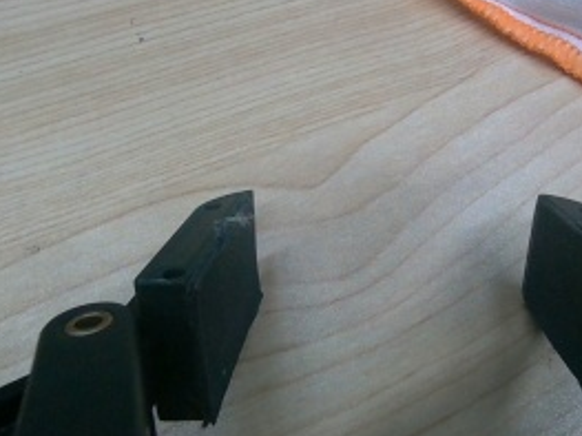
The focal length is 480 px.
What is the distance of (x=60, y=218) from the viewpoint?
0.396 ft

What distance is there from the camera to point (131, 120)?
0.133 metres

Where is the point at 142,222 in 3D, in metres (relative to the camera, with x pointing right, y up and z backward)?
(-0.035, -0.001, -0.118)

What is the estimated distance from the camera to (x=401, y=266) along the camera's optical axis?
4.18 inches

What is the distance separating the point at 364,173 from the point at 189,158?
45mm

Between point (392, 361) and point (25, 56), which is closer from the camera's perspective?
point (392, 361)

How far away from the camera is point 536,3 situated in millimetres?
134

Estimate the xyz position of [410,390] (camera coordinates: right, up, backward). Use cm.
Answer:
(2.4, -3.5, -9.4)

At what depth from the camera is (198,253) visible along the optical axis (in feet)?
0.238

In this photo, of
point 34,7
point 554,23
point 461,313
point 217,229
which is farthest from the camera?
point 34,7

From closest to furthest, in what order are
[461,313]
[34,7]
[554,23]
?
[461,313]
[554,23]
[34,7]

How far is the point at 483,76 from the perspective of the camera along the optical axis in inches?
5.12

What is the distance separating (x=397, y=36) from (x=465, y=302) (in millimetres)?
83

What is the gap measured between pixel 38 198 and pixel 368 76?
0.091 m

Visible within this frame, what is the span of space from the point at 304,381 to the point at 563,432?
0.051m

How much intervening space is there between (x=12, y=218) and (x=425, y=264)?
0.323 ft

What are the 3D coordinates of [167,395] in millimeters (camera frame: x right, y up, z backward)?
(-17, -25, -70)

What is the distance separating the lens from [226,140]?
12.7 cm

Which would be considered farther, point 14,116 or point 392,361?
point 14,116

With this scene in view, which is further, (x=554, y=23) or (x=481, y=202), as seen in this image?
(x=554, y=23)

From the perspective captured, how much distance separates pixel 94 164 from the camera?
127 mm

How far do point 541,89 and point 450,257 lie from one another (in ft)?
0.195

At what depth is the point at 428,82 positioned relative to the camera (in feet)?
0.429
